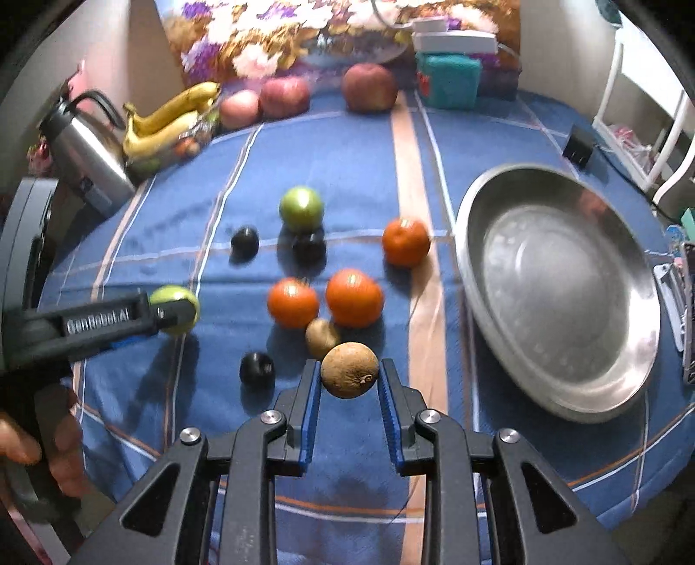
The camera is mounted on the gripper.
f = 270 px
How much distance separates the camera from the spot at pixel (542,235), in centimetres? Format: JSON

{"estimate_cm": 19.4}

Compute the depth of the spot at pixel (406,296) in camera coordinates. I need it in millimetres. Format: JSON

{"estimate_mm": 192}

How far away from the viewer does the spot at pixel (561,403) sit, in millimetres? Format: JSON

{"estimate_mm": 113}

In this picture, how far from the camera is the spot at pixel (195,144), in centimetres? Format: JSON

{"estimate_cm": 32.1}

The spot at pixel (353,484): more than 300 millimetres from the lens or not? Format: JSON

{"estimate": false}

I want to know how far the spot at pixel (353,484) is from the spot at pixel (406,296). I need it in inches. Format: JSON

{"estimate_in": 5.4}

